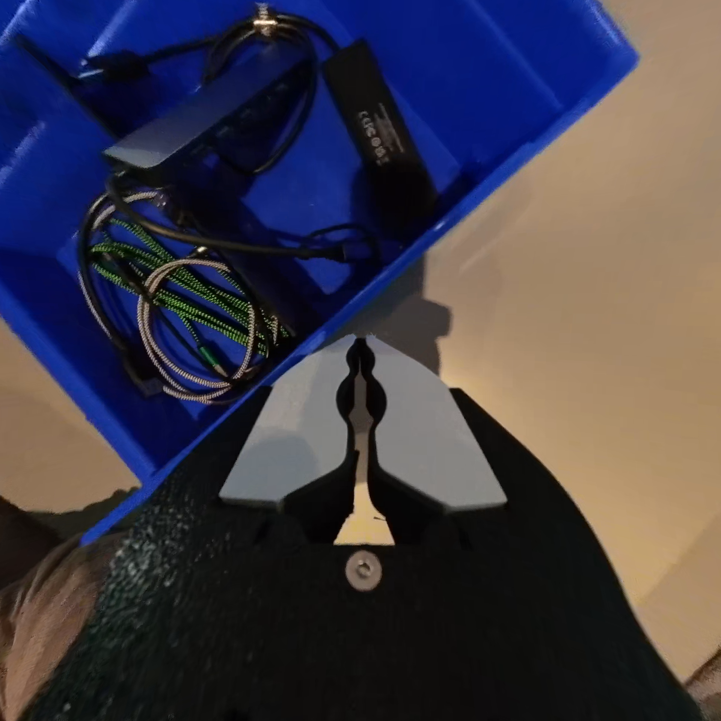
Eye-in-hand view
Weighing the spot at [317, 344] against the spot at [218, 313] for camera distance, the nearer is the spot at [317, 344].
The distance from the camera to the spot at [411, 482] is seven centimetres.
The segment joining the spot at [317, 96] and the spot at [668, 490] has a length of thirty-five centimetres.
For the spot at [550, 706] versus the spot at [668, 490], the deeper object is the spot at [668, 490].
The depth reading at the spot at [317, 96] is nineteen centimetres.
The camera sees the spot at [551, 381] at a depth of twenty centimetres.
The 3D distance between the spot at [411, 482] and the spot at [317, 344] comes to seven centimetres.
